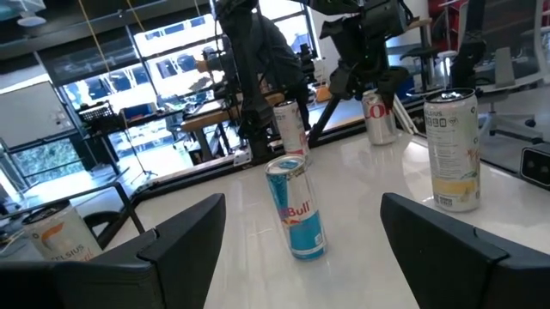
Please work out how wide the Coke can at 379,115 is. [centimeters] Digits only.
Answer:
6.4
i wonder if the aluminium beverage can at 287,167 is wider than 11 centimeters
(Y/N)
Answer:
N
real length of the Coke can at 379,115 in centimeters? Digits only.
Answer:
12.9
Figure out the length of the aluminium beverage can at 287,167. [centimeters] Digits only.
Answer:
14.1
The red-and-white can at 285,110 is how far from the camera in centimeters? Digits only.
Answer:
62.2
